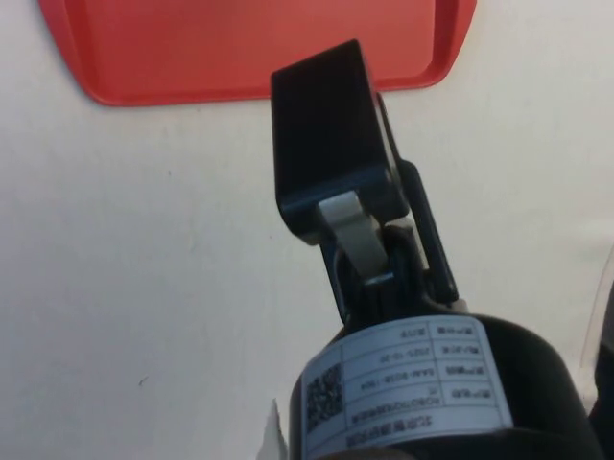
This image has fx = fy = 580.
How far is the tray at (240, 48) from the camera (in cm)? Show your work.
Actual size ≈ 36.5 cm
Edges: (60, 53), (458, 53)
Size in the image = 458 − 60 = 398 px
Depth = focal length × actual size ÷ size in the image = 580 × 36.5 ÷ 398 = 53.2 cm
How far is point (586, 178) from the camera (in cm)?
66.2
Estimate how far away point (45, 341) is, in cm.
62.7
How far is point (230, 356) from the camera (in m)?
0.672
